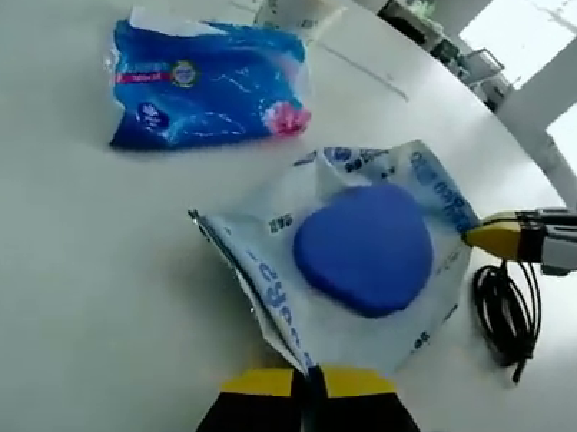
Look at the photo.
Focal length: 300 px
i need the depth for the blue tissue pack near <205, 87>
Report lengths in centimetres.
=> 17.4 centimetres
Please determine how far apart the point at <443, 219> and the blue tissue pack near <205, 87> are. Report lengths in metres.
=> 0.195 metres
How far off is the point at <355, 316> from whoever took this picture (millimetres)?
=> 151 millimetres
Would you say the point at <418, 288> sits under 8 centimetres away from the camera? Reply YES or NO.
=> NO
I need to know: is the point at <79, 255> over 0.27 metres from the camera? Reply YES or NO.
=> NO
